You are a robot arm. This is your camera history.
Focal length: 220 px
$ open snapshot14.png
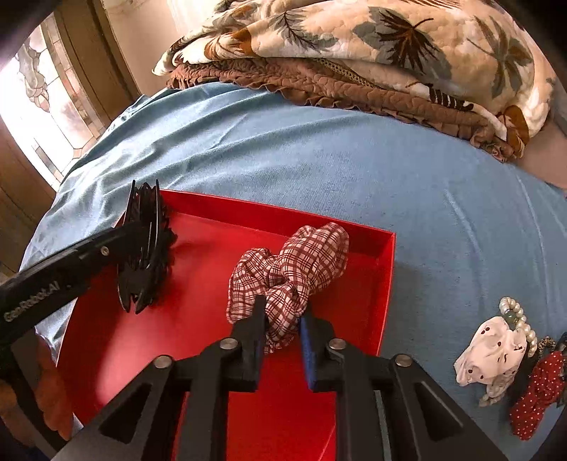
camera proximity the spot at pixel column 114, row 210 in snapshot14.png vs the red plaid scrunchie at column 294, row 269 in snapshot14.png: red plaid scrunchie at column 294, row 269 in snapshot14.png
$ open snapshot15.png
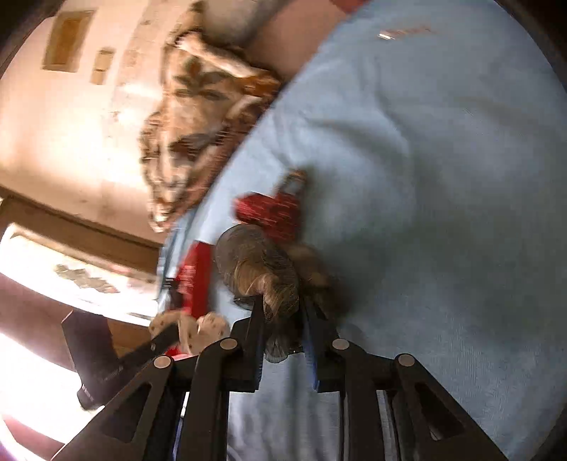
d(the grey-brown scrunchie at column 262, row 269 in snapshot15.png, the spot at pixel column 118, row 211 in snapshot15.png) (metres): 1.532
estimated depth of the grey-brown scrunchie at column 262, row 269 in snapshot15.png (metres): 0.123
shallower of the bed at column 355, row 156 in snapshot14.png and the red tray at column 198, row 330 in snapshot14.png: red tray
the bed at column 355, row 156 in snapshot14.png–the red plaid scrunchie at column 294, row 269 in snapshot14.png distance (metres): 0.172
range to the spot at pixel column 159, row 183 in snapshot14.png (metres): 0.237
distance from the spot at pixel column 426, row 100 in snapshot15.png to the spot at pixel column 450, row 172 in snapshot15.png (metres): 0.076
